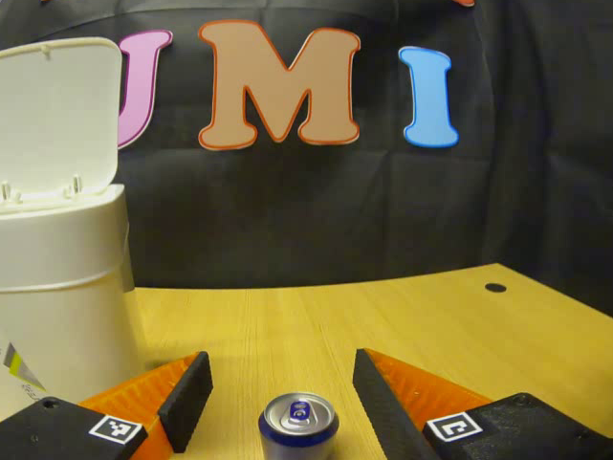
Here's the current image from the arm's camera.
- the bench at pixel [435, 334] vs the spot at [159, 261] farther: The spot at [159, 261].
- the spot at [256, 381] vs the spot at [28, 199] farther: The spot at [256, 381].
- the spot at [102, 159] vs the spot at [130, 126] farther: The spot at [130, 126].
- the spot at [452, 349] vs the spot at [281, 292] farther: The spot at [281, 292].
- measured distance the bench at pixel [435, 334] to the spot at [130, 126]: 72 cm.
- true distance the spot at [281, 292] to the spot at [256, 381]: 29 cm.
- the spot at [102, 159]–the spot at [28, 199] distance: 10 cm.
